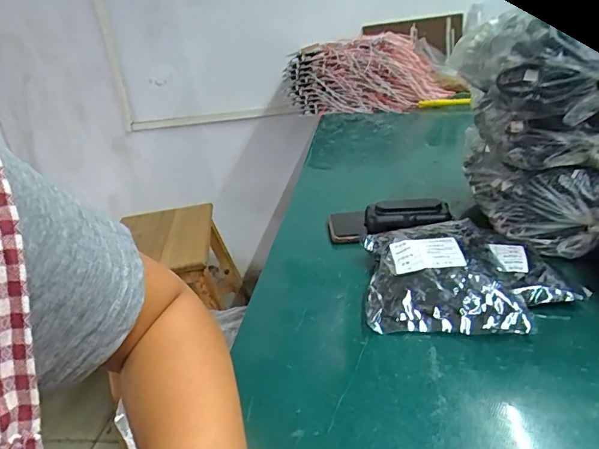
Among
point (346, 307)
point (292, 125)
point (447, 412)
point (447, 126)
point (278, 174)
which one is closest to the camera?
point (447, 412)

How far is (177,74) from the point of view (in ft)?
4.898

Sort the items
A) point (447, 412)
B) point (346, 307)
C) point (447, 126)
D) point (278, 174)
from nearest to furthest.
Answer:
point (447, 412) < point (346, 307) < point (447, 126) < point (278, 174)

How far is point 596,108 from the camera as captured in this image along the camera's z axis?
42.9 centimetres

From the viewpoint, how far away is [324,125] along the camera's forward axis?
1.121m

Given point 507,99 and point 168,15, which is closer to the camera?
point 507,99

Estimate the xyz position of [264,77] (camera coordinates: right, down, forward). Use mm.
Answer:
(-100, -426, 1303)

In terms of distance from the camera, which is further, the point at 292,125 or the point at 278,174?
the point at 278,174

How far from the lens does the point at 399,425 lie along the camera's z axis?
0.327 m

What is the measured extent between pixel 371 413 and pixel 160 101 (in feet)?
4.710

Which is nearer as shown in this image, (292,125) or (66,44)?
(292,125)

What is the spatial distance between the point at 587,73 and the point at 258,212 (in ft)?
4.132

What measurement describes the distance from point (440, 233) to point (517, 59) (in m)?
0.191

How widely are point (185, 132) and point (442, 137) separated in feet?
3.168

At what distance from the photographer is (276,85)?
4.196 ft

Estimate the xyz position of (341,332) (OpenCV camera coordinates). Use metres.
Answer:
(0.039, 0.102, 0.424)

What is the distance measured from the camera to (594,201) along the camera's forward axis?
0.457 meters

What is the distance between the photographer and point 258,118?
4.672 ft

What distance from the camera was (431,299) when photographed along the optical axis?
0.432 meters

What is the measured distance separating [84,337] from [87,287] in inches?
1.13

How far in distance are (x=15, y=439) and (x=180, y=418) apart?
0.294 ft

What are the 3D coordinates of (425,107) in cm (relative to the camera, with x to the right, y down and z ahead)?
(32.3, -30.0, 115.9)

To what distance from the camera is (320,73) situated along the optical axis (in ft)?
3.943
